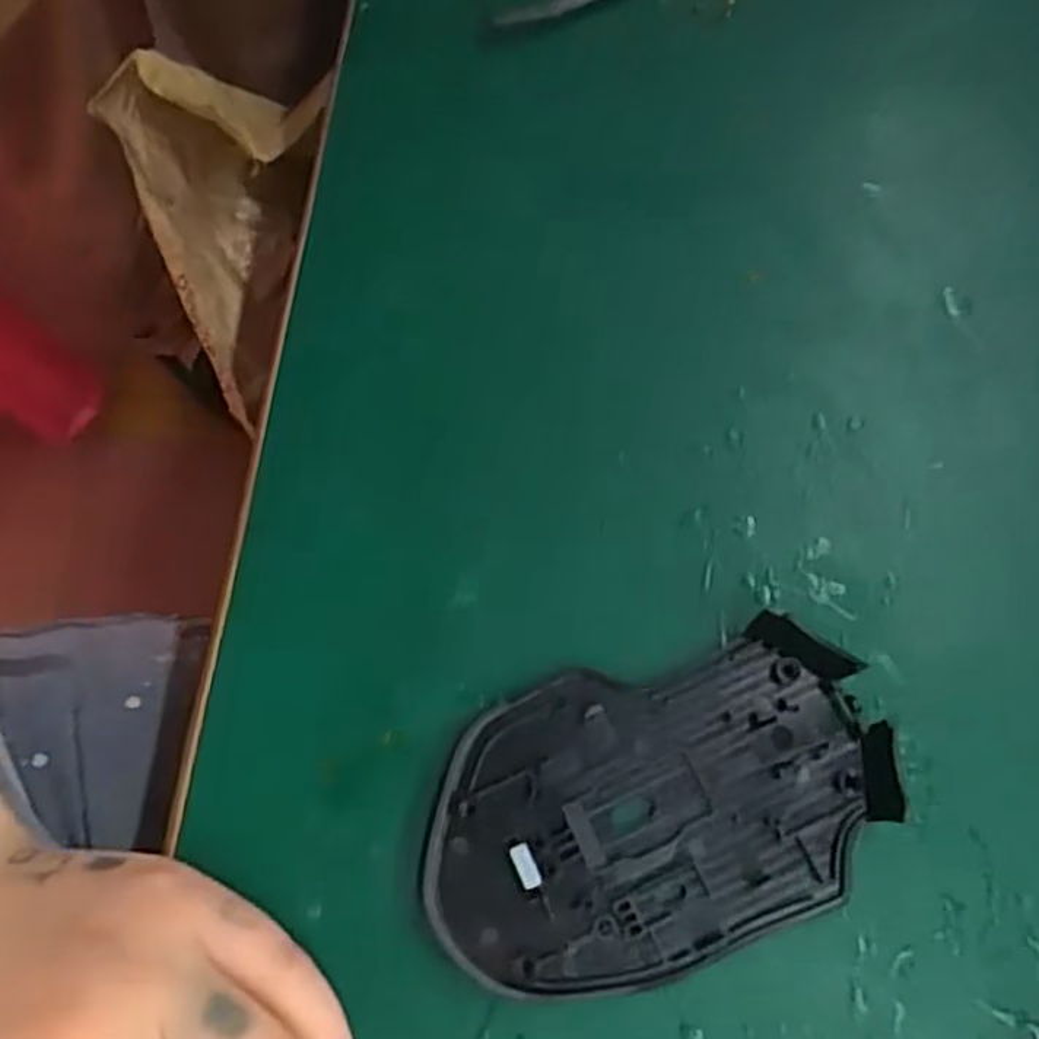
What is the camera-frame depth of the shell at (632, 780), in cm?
22.9
